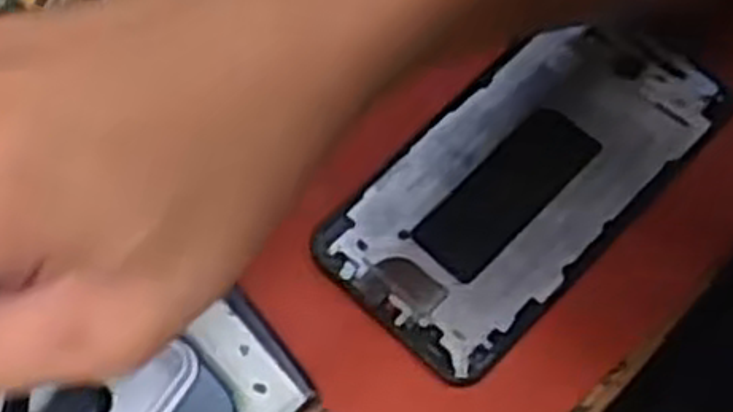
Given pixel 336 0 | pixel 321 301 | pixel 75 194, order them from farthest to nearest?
pixel 321 301
pixel 336 0
pixel 75 194

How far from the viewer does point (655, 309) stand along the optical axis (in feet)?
1.334

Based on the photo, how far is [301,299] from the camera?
15.38 inches

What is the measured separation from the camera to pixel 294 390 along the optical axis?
1.239ft

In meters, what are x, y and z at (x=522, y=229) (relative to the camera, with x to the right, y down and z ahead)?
(0.055, 0.009, 0.403)

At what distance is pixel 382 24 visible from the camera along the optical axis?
0.250 meters

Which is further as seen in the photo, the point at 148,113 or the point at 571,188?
the point at 571,188

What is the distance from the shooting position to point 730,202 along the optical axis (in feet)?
1.380

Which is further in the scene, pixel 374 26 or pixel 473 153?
pixel 473 153

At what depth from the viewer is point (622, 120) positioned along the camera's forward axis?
0.423 m

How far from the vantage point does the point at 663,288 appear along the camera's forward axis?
41.0 centimetres

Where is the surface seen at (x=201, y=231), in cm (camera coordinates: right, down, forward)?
(-3.3, 0.5, 22.6)

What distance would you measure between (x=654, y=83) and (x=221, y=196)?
0.246 m

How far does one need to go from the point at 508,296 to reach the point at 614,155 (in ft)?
0.225

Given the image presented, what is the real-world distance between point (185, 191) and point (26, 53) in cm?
4.0

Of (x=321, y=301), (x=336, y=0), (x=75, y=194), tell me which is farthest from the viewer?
(x=321, y=301)

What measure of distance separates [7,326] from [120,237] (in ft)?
0.109

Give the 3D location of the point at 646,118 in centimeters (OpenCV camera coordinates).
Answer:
(10.2, -3.2, 42.4)

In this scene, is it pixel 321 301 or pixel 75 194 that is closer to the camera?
pixel 75 194

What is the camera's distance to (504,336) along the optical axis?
0.389 m

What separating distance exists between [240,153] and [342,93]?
3.0 centimetres

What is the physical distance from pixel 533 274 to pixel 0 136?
236 mm

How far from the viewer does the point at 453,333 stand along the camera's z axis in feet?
1.271
